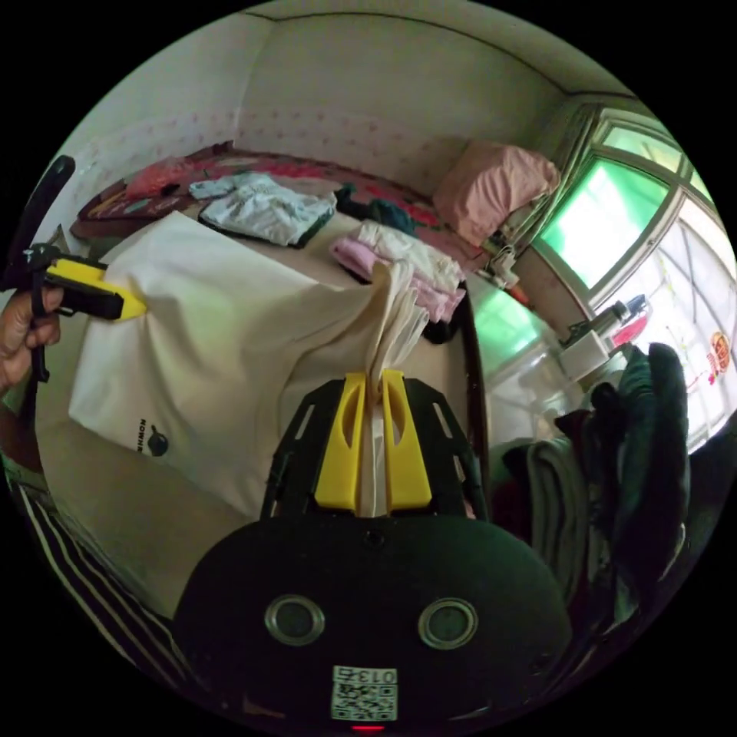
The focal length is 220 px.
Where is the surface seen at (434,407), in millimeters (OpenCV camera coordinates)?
(28, 13, 92)

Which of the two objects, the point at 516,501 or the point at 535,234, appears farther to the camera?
the point at 535,234

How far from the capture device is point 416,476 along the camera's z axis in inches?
2.58

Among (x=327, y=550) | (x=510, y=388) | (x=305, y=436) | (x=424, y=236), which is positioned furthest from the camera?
(x=424, y=236)

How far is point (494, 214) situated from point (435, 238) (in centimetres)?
55.7

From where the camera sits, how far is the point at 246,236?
1.259ft

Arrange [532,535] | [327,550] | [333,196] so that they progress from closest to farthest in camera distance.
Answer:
[327,550], [532,535], [333,196]

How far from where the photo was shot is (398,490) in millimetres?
62

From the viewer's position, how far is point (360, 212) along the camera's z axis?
622 millimetres

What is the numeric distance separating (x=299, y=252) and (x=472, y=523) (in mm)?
507

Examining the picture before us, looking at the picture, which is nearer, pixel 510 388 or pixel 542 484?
pixel 542 484

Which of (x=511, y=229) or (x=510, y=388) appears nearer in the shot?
(x=510, y=388)

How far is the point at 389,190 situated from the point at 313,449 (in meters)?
1.80

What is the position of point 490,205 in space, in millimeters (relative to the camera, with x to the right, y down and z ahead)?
(735, -1048, 950)

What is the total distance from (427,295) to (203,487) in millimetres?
461

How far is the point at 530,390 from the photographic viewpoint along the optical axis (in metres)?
0.38

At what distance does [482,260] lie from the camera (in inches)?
36.50

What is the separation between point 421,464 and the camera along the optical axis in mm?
69

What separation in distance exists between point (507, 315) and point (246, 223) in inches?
26.64

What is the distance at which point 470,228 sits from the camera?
41.65 inches

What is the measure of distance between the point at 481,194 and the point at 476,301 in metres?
1.12

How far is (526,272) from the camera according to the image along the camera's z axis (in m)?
1.03

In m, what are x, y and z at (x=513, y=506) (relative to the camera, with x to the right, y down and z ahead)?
(0.167, 0.152, 0.193)
